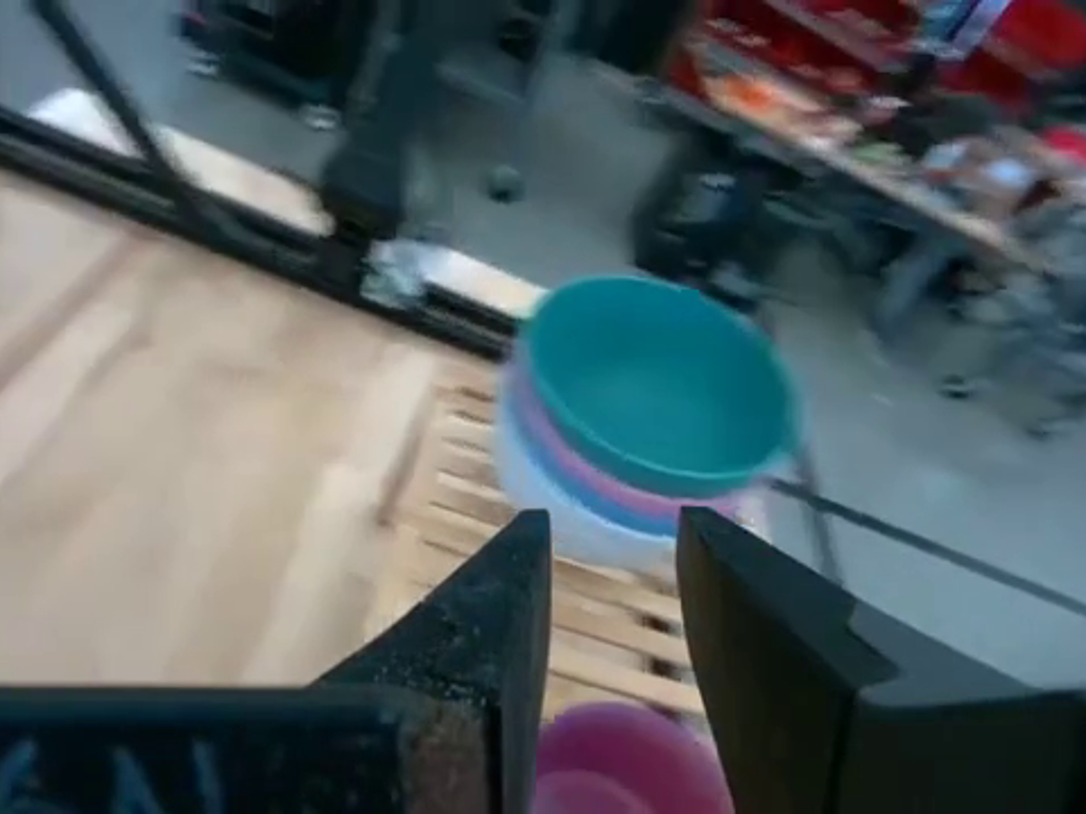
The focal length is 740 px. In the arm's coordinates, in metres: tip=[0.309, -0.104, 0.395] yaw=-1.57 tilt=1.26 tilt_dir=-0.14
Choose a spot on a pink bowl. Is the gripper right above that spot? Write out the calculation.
Pink bowl: pixel (623, 760)
Spot straight below the gripper: below the picture
Gap right in the picture ≈ 0.112 m
Gap up in the picture ≈ 0.066 m
Picture right, in the arm's axes = (cos(yaw), sin(yaw)) = (cos(-1.57), sin(-1.57)) = (0.001, -1.000)
Picture up, in the arm's axes = (-sin(yaw), cos(yaw)) = (1.000, 0.001)
Move = gap right × picture right + gap up × picture up = 0.112 × (0.001, -1.000) + 0.066 × (1.000, 0.001) = (0.066, -0.112) m
New position = tip + move = (0.309, -0.104) + (0.066, -0.112) = (0.375, -0.216) m
Distance to move = √(0.066² + (-0.112)²) = 0.130 m
Lined up (within 0.02 m)? 0.130 ≥ 0.02, so no
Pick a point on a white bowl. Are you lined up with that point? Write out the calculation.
White bowl: pixel (593, 541)
Spot straight below the gripper: below the picture
Gap right in the picture ≈ 0.090 m
Gap up in the picture ≈ 0.156 m
Picture right, in the arm's axes = (cos(yaw), sin(yaw)) = (cos(-1.57), sin(-1.57)) = (0.001, -1.000)
Picture up, in the arm's axes = (-sin(yaw), cos(yaw)) = (1.000, 0.001)
Move = gap right × picture right + gap up × picture up = 0.090 × (0.001, -1.000) + 0.156 × (1.000, 0.001) = (0.156, -0.090) m
New position = tip + move = (0.309, -0.104) + (0.156, -0.090) = (0.465, -0.194) m
Distance to move = √(0.156² + (-0.090)²) = 0.180 m
Lined up (within 0.02 m)? 0.180 ≥ 0.02, so no
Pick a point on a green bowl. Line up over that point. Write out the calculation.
Green bowl: pixel (664, 392)
Spot straight below the gripper: below the picture
Gap right in the picture ≈ 0.129 m
Gap up in the picture ≈ 0.260 m
Picture right, in the arm's axes = (cos(yaw), sin(yaw)) = (cos(-1.57), sin(-1.57)) = (0.001, -1.000)
Picture up, in the arm's axes = (-sin(yaw), cos(yaw)) = (1.000, 0.001)
Move = gap right × picture right + gap up × picture up = 0.129 × (0.001, -1.000) + 0.260 × (1.000, 0.001) = (0.260, -0.129) m
New position = tip + move = (0.309, -0.104) + (0.260, -0.129) = (0.569, -0.233) m
Distance to move = √(0.260² + (-0.129)²) = 0.290 m
Already lined up (within 0.02 m)? 0.290 ≥ 0.02, so no
